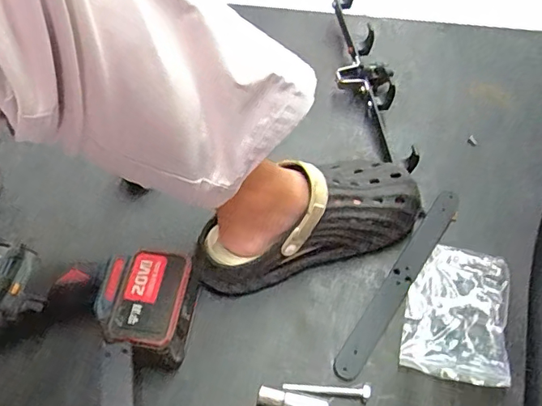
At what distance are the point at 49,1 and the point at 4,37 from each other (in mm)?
34

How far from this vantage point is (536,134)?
748 mm

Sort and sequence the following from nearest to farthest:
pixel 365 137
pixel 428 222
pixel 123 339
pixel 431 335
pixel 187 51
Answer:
pixel 187 51 < pixel 123 339 < pixel 431 335 < pixel 428 222 < pixel 365 137

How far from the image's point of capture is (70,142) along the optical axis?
369 millimetres

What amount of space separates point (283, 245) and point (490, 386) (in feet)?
0.910

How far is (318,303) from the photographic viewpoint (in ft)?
2.070

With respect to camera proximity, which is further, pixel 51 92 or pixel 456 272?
pixel 456 272

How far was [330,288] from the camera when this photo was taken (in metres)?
0.642

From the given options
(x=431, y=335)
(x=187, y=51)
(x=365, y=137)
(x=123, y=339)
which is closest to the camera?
(x=187, y=51)

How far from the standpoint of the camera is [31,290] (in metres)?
0.597

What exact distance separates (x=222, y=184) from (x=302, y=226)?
0.134 m

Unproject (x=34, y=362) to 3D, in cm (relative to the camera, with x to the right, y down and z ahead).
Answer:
(-28.6, 19.3, 60.3)

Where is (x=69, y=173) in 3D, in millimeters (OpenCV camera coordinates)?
(-293, -43, 718)

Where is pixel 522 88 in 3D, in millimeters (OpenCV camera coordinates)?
(414, -189, 817)

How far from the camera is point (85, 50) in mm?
308

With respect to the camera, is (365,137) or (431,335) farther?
(365,137)

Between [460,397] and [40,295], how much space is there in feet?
1.634

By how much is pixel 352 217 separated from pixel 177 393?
291mm

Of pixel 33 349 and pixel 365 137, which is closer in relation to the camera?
pixel 33 349

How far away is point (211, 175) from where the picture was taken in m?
0.468

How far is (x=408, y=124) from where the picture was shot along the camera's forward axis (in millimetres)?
755

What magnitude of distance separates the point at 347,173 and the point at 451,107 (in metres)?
0.263

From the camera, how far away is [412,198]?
0.640 meters
